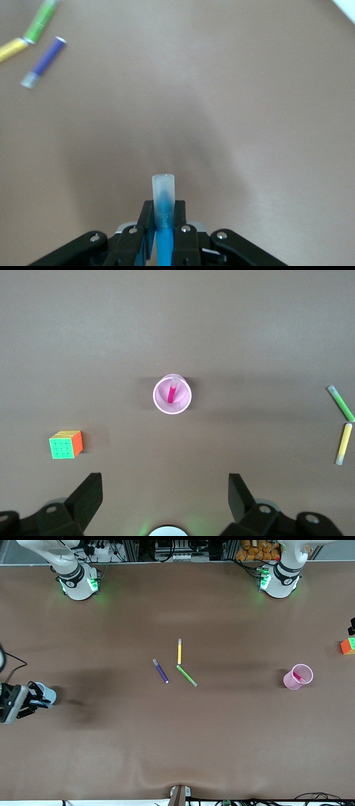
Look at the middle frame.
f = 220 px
Q1. How far does the pink marker at column 171, row 392 lie from the point of view of this shot in cm? No need to be exact.
A1. Around 54cm

Q2. Am I supposed to move up or down in my camera frame to point at the pink marker at column 171, row 392?
A2. Up

